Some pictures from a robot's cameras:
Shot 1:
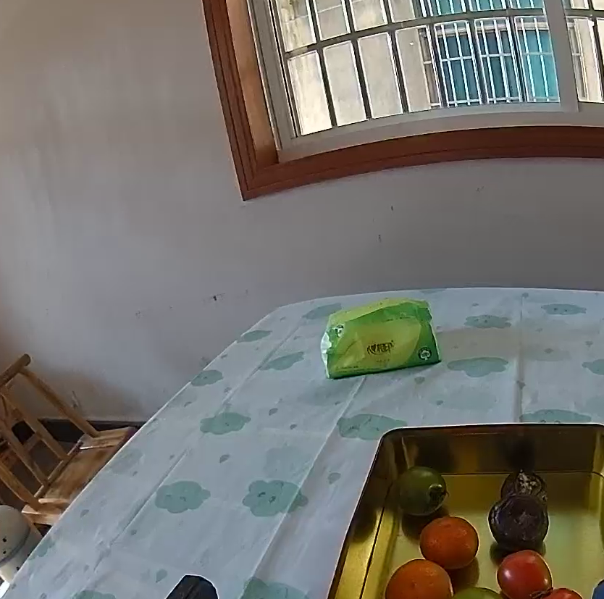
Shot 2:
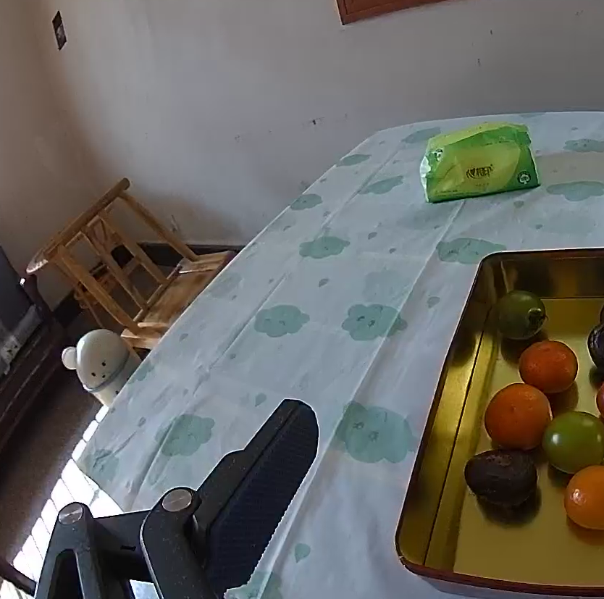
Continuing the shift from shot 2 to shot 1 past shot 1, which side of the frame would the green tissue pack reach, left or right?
left
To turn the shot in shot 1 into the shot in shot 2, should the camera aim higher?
no
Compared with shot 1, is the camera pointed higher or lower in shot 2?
lower
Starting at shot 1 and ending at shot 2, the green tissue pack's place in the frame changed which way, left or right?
right
